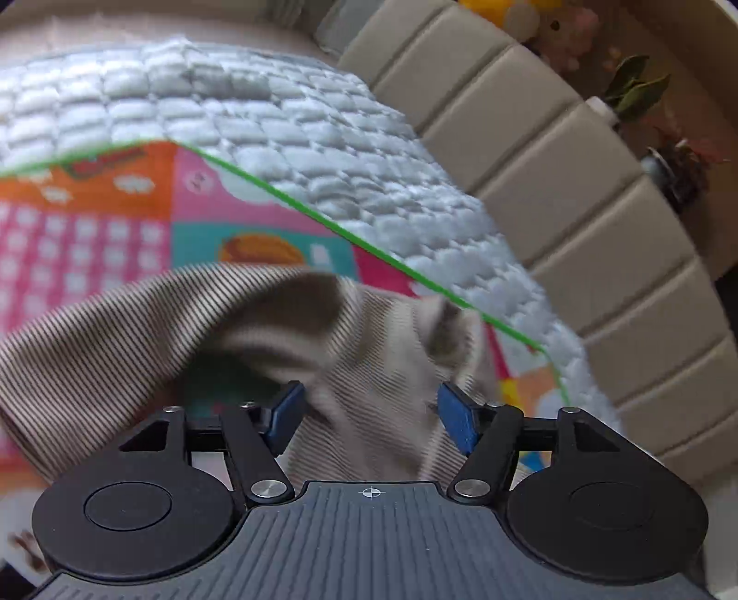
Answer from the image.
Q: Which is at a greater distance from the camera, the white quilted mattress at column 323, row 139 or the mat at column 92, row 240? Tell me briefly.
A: That's the white quilted mattress.
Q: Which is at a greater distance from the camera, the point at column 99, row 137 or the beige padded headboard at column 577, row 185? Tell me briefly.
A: That's the beige padded headboard at column 577, row 185.
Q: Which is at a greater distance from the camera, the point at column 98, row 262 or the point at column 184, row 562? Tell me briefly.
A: That's the point at column 98, row 262.
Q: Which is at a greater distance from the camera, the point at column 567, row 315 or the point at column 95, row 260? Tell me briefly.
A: That's the point at column 567, row 315.
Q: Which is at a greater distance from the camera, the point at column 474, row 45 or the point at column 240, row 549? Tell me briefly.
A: That's the point at column 474, row 45.
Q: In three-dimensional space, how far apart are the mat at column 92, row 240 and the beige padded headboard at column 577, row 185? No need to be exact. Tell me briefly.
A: approx 71 centimetres
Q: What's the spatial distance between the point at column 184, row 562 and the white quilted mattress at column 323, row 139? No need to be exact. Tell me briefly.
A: Best guess: 52 centimetres.
